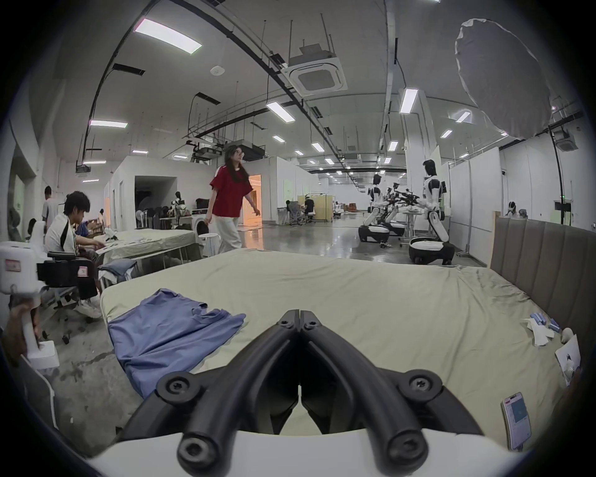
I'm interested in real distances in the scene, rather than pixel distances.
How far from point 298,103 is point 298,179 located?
15.875ft

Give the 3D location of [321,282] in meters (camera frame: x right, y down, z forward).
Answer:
(0.107, 0.194, 0.771)

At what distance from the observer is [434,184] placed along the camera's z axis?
73.37 inches

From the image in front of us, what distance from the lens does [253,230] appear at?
21.675ft

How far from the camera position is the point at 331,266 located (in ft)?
3.233

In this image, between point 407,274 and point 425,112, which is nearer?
point 407,274

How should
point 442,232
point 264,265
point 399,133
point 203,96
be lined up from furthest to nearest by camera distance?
point 399,133
point 203,96
point 442,232
point 264,265

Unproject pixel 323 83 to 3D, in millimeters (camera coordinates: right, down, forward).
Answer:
(499, -2970, 2499)

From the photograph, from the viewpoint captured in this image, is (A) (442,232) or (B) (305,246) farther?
(B) (305,246)

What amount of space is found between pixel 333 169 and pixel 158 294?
8.768m

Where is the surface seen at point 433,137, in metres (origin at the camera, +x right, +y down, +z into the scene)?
(4.655, -3.476, 4.192)

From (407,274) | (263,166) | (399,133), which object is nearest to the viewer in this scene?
(407,274)

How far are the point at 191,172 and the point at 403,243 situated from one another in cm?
807.8

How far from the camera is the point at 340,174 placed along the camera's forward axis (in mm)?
8072

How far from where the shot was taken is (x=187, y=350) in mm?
311

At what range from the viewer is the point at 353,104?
5.612 metres

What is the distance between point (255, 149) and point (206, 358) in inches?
310.61

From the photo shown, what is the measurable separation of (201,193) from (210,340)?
808.2 centimetres

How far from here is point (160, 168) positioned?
17.048ft

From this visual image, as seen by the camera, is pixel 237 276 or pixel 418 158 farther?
pixel 418 158

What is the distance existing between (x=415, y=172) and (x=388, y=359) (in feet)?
20.994

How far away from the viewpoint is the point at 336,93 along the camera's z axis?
502.5cm

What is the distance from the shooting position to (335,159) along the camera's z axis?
8.140 m
